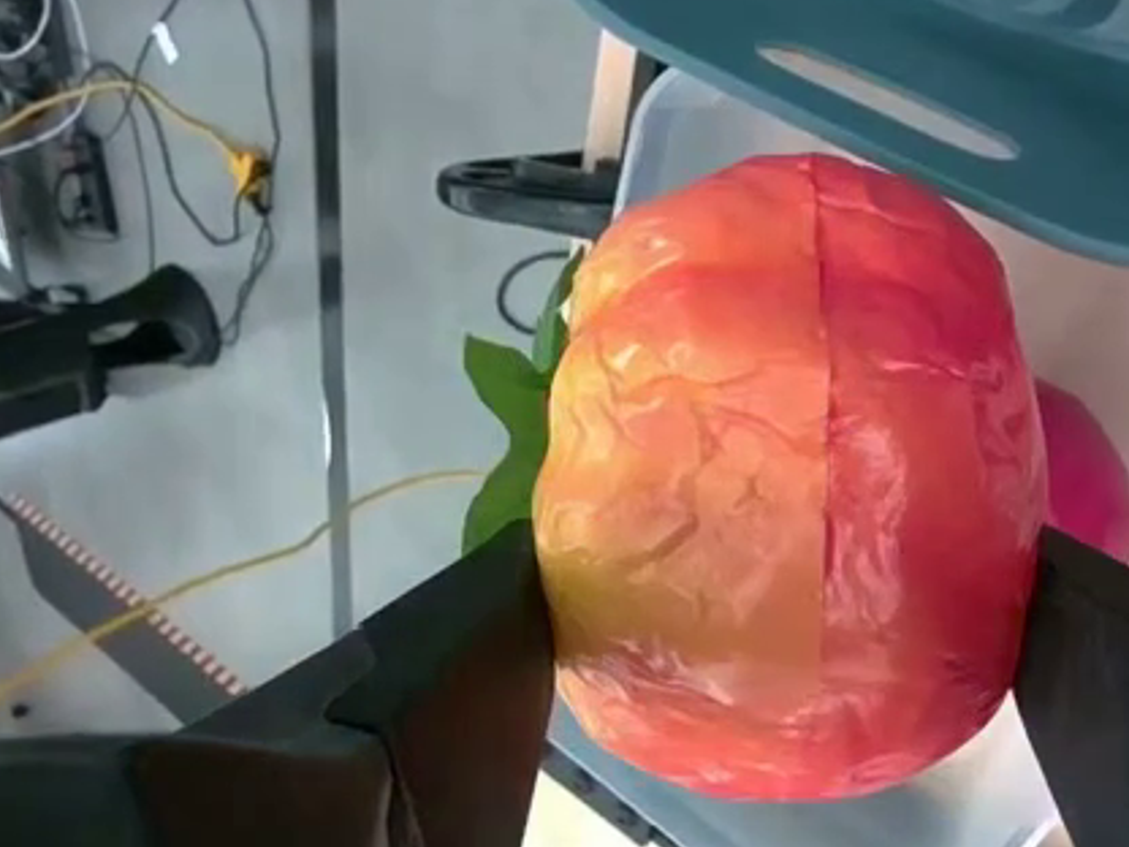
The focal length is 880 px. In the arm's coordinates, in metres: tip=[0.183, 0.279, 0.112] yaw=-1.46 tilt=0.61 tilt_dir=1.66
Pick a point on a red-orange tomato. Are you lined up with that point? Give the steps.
Red-orange tomato: at (788, 506)
Going straight down, the gripper lands at: (779, 564)
Gap right in the picture ≈ 0.011 m
Gap up in the picture ≈ 0.018 m
Picture right, in the arm's axes = (cos(yaw), sin(yaw)) = (cos(-1.46), sin(-1.46)) = (0.111, -0.994)
Picture up, in the arm's axes = (-sin(yaw), cos(yaw)) = (0.994, 0.111)
Move = gap right * picture right + gap up * picture up = 0.011 * (0.111, -0.994) + 0.018 * (0.994, 0.111) = (0.019, -0.009) m
Target = tip + move = (0.183, 0.279) + (0.019, -0.009) = (0.202, 0.270) m
Length of the move = sqrt(0.019^2 + (-0.009)^2) = 0.021 m
Lined up (within 0.02 m)? 0.021 >= 0.02, so no
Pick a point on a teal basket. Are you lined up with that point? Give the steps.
Teal basket: at (994, 47)
Going straight down, the gripper lands at: (779, 564)
Gap right in the picture ≈ -0.012 m, ignoring height (the point only appears right of the landing spot because of the viewpoint)
Gap up in the picture ≈ 0.065 m
Picture right, in the arm's axes = (cos(yaw), sin(yaw)) = (cos(-1.46), sin(-1.46)) = (0.111, -0.994)
Picture up, in the arm's axes = (-sin(yaw), cos(yaw)) = (0.994, 0.111)
Move = gap right * picture right + gap up * picture up = -0.012 * (0.111, -0.994) + 0.065 * (0.994, 0.111) = (0.063, 0.019) m
Target = tip + move = (0.183, 0.279) + (0.063, 0.019) = (0.246, 0.298) m
Length of the move = sqrt(0.063^2 + 0.019^2) = 0.066 m
Lined up (within 0.02 m)? 0.066 >= 0.02, so no
